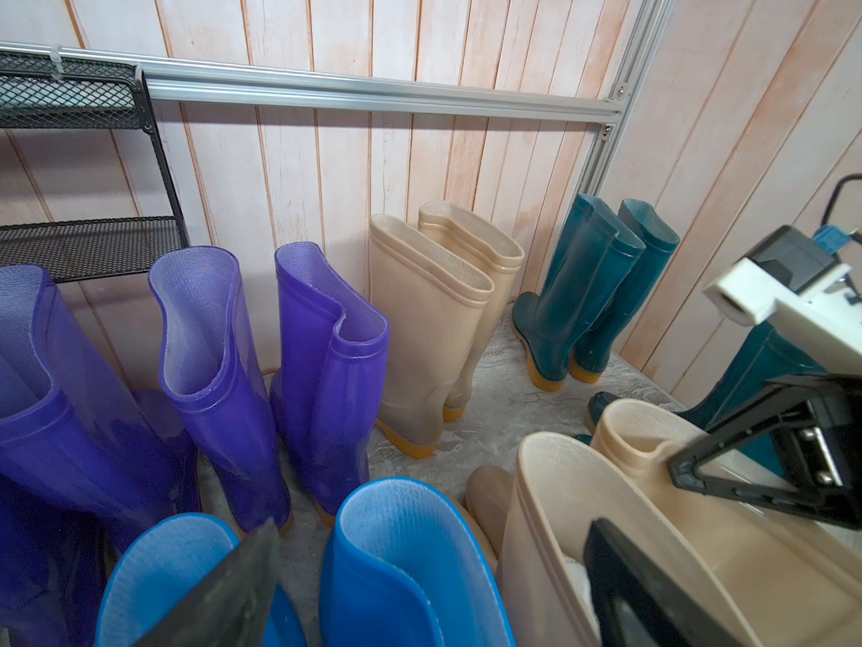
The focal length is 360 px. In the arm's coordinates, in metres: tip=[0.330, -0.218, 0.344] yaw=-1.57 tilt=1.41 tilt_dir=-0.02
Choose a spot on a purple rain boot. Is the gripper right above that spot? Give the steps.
Purple rain boot: pixel (328, 380)
Spot straight below the gripper: (411, 637)
Offset right in the picture ≈ -0.067 m
Offset up in the picture ≈ 0.152 m
Picture right, in the arm's axes = (cos(yaw), sin(yaw)) = (cos(-1.57), sin(-1.57)) = (0.001, -1.000)
Picture up, in the arm's axes = (-sin(yaw), cos(yaw)) = (1.000, 0.001)
Move = offset right * picture right + offset up * picture up = -0.067 * (0.001, -1.000) + 0.152 * (1.000, 0.001) = (0.152, 0.067) m
New position = tip + move = (0.330, -0.218) + (0.152, 0.067) = (0.482, -0.151) m
Distance to move = sqrt(0.152^2 + 0.067^2) = 0.166 m
Lined up (within 0.02 m)? 0.166 >= 0.02, so no
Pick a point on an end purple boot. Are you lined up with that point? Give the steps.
End purple boot: pixel (19, 365)
Spot straight below the gripper: (411, 637)
Offset right in the picture ≈ -0.254 m
Offset up in the picture ≈ 0.126 m
Picture right, in the arm's axes = (cos(yaw), sin(yaw)) = (cos(-1.57), sin(-1.57)) = (0.001, -1.000)
Picture up, in the arm's axes = (-sin(yaw), cos(yaw)) = (1.000, 0.001)
Move = offset right * picture right + offset up * picture up = -0.254 * (0.001, -1.000) + 0.126 * (1.000, 0.001) = (0.126, 0.254) m
New position = tip + move = (0.330, -0.218) + (0.126, 0.254) = (0.456, 0.036) m
Distance to move = sqrt(0.126^2 + 0.254^2) = 0.284 m
Lined up (within 0.02 m)? 0.284 >= 0.02, so no
